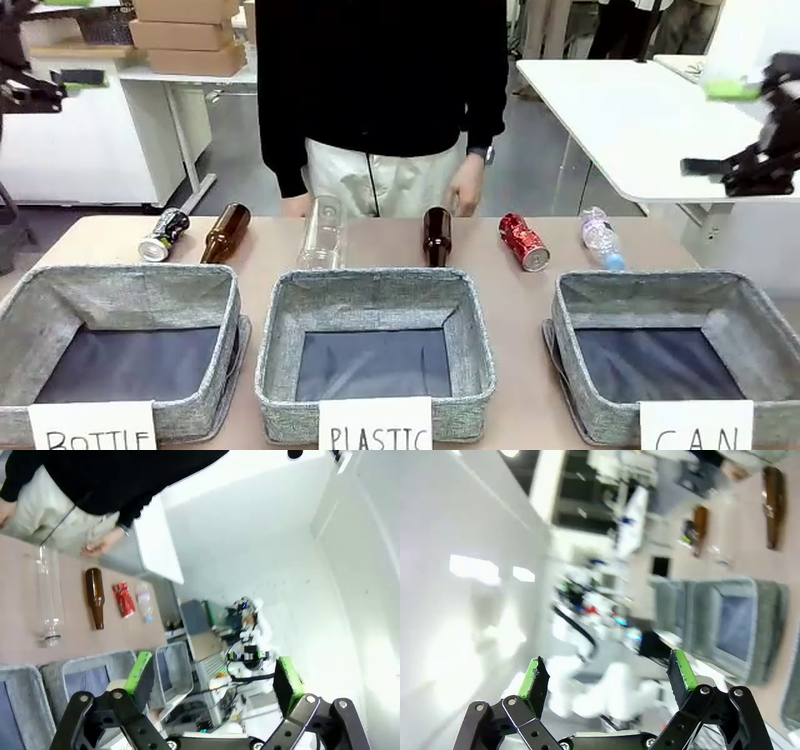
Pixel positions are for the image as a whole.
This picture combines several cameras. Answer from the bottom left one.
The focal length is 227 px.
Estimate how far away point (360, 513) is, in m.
1.933
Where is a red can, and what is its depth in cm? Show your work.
Pixel: (123, 601)
Endpoints: (118, 583), (129, 615)
Apparent span = sqrt((129 - 118)**2 + (615 - 583)**2) = 34 px
Real span ~ 12.3 cm
Depth = focal length * real span / apparent span = 227 * 12.3 / 34 = 82.1 cm
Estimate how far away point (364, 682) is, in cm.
284.1
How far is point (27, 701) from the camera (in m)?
0.312
